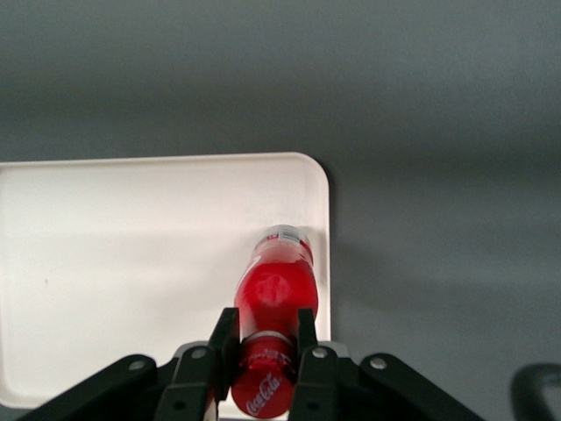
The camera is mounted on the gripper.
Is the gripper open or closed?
The gripper is partly open, with its fingers on either side of an object.

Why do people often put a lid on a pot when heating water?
A lid keeps heat in, so the water boils faster.

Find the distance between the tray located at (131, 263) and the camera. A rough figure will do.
0.36 m

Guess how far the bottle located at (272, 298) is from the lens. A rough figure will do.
0.17 m

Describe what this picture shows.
A black gripper has its fingers around a red Coca-Cola bottle over a white tray on a plain grey surface.

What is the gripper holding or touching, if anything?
A red Coca-Cola bottle

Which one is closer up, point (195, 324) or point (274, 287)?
point (274, 287)

